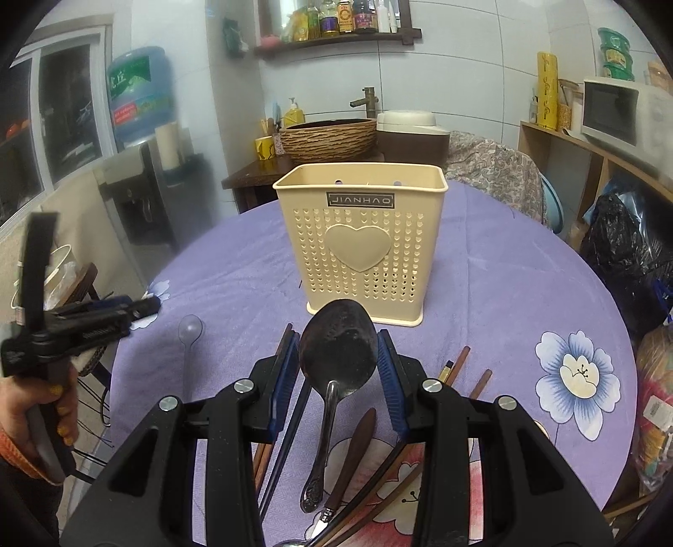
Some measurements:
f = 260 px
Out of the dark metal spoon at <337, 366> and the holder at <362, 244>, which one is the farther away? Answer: Probably the holder.
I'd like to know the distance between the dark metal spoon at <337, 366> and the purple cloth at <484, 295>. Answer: It's about 26 centimetres.
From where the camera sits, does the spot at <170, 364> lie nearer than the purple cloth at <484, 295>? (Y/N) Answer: Y
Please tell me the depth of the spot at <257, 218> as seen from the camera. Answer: Estimated at 52 centimetres.
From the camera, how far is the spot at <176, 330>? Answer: That's 28 centimetres.
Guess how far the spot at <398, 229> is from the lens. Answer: It's 20 centimetres away.
